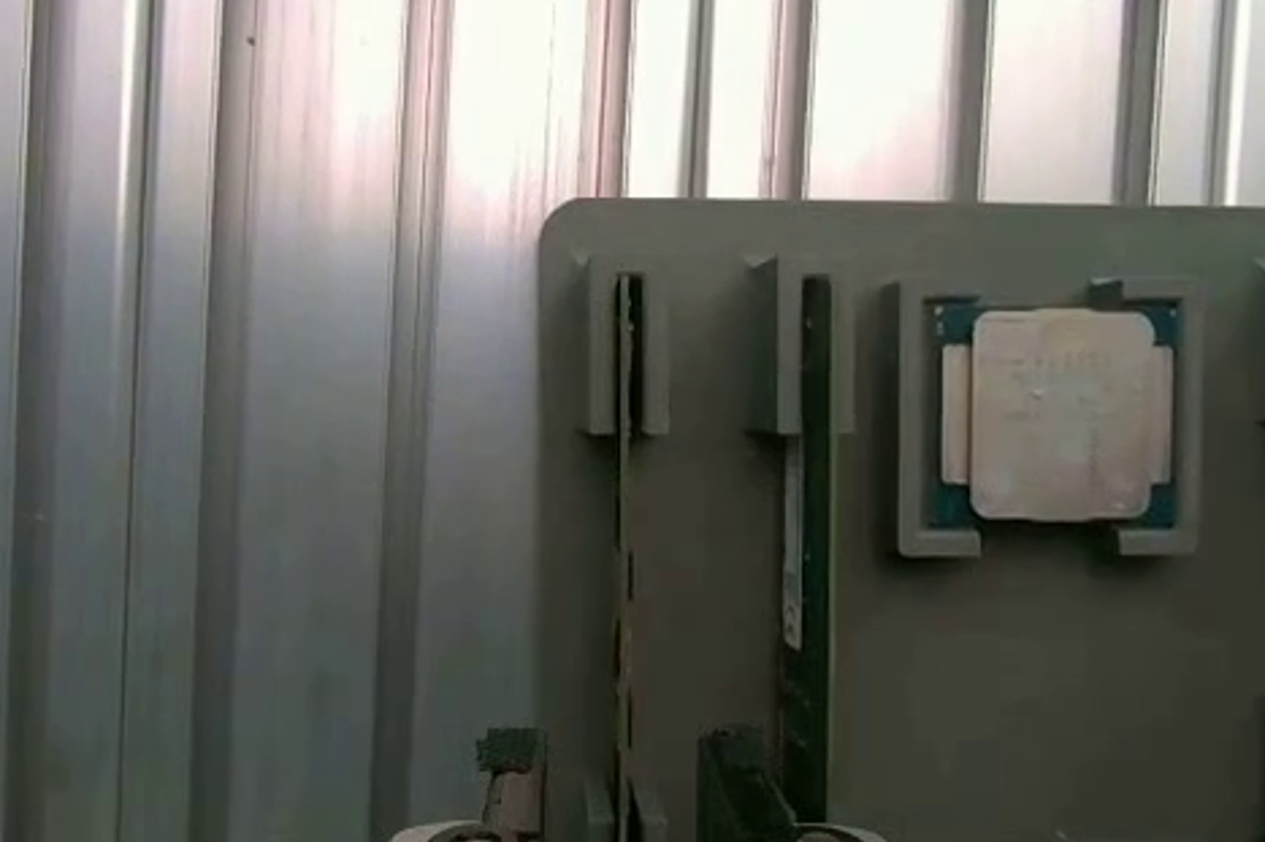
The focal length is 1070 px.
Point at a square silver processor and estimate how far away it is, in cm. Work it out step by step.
Location: (1057, 399)
Edge pixels: (944, 415), (1171, 415)
Apparent span = 1171 − 944 = 227 px
Real span ≈ 4.9 cm
Distance = focal length × real span / apparent span = 1070 × 4.9 / 227 = 23.1 cm
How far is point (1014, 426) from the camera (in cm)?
21.7
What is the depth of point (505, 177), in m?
0.23
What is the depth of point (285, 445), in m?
0.23
